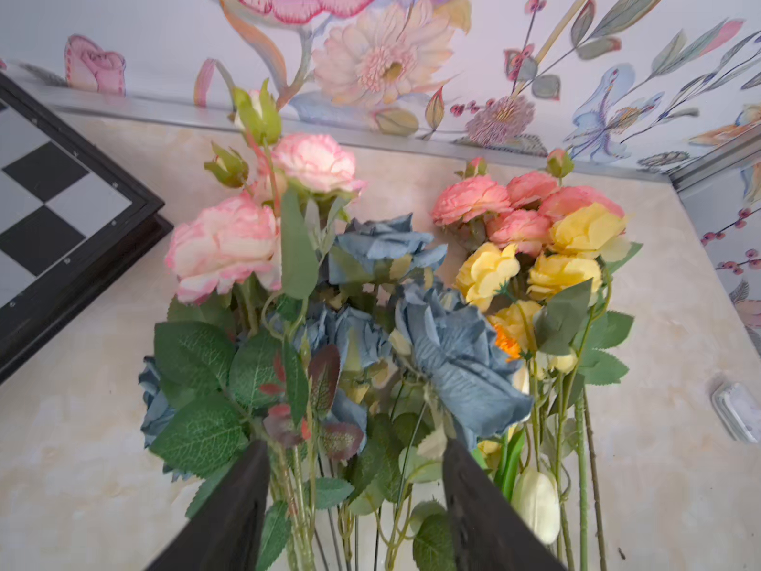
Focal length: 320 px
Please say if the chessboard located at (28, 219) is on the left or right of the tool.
left

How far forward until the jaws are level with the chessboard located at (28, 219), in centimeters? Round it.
14

